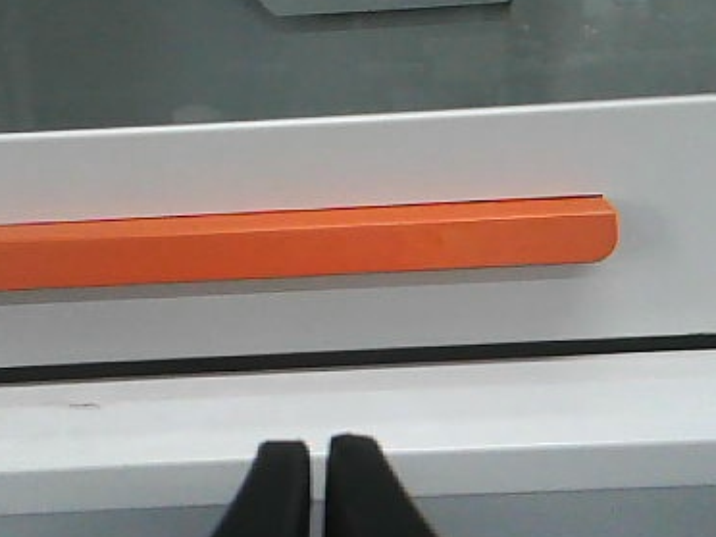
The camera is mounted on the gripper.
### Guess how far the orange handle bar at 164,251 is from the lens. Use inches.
That's 15 in.

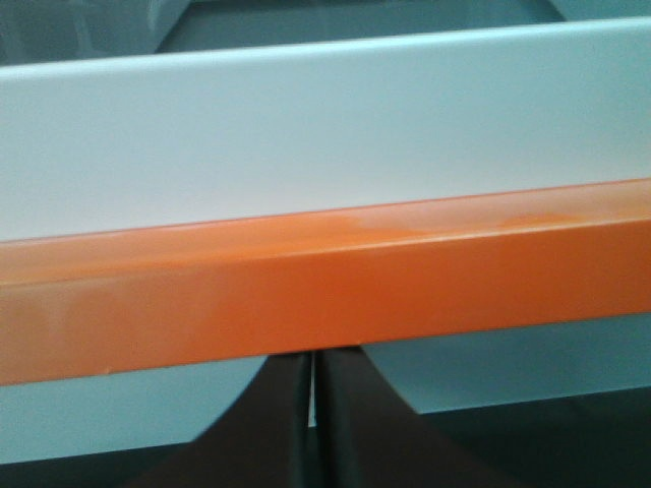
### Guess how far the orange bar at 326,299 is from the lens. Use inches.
That's 4 in.

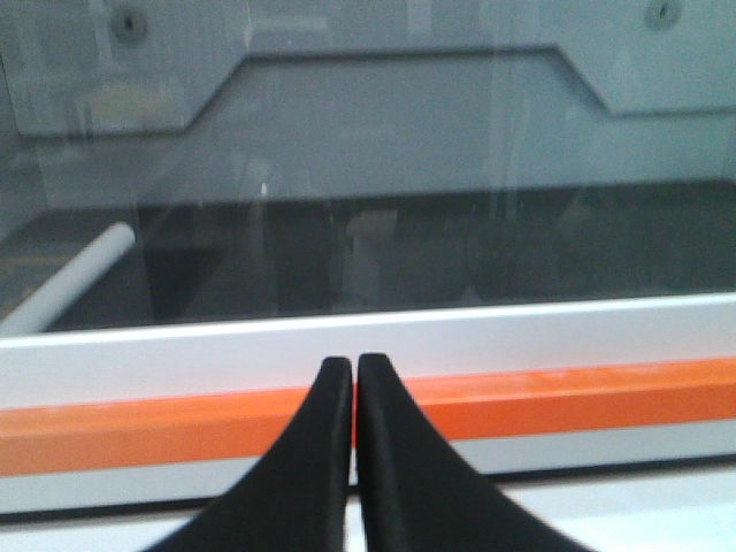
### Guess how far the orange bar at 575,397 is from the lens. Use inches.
That's 11 in.

